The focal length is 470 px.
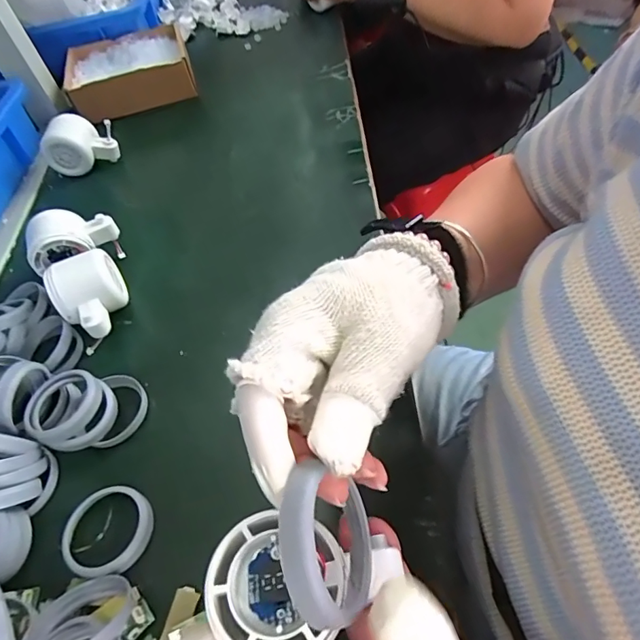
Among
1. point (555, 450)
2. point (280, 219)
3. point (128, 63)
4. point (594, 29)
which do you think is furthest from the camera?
point (594, 29)

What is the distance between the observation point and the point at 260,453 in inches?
7.01

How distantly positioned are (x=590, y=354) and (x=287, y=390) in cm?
13.3

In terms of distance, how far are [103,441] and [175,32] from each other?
63.7 cm

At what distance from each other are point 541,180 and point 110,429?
14.26 inches

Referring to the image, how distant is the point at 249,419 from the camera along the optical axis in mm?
184

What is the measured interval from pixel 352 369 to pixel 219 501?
21.7 cm

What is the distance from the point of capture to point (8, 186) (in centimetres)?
58.6

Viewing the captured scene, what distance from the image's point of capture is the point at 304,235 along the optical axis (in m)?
0.509

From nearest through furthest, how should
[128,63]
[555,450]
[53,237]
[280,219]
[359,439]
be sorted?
1. [359,439]
2. [555,450]
3. [53,237]
4. [280,219]
5. [128,63]

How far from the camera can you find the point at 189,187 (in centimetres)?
56.7

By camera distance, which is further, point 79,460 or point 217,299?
point 217,299

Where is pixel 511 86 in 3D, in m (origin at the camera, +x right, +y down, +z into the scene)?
(0.340, -0.414, 0.829)

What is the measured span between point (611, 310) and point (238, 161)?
507mm

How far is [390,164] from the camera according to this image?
85.3 cm

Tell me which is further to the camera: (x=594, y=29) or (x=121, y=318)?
(x=594, y=29)

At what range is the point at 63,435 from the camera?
1.143 feet

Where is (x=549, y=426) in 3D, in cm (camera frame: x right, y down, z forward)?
(10.5, 4.9, 21.4)

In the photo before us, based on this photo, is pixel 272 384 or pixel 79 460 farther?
pixel 79 460

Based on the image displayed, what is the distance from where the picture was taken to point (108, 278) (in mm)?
434

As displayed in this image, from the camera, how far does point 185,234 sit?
51.6 cm

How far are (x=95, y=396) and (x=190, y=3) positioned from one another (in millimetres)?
800

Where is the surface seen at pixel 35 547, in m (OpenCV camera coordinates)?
(-0.203, 0.162, 0.334)
